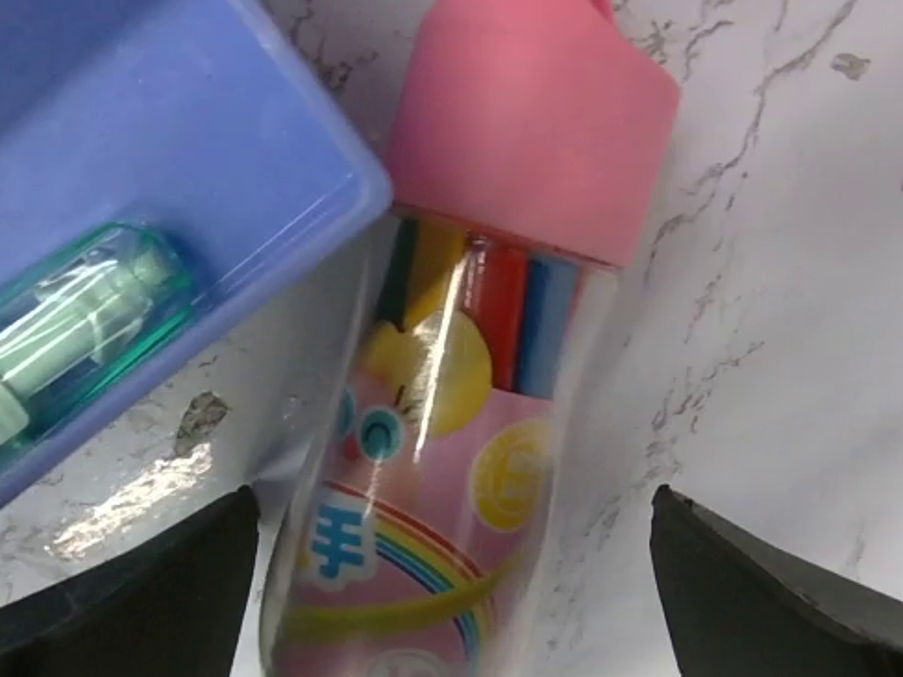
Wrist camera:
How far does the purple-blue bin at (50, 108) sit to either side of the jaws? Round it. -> Left by 7 centimetres.
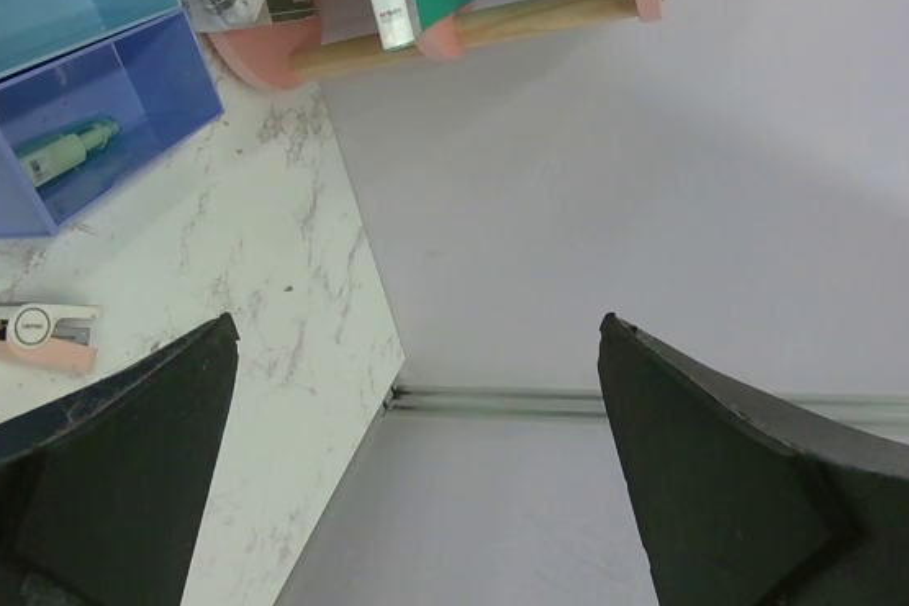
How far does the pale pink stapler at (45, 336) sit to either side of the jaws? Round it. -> Left by 21 centimetres.
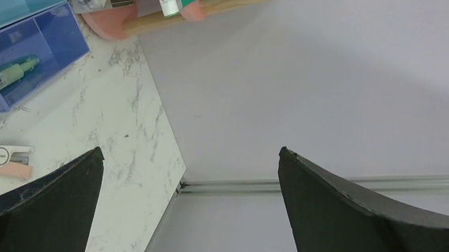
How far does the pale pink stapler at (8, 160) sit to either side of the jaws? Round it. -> Left by 22 centimetres.
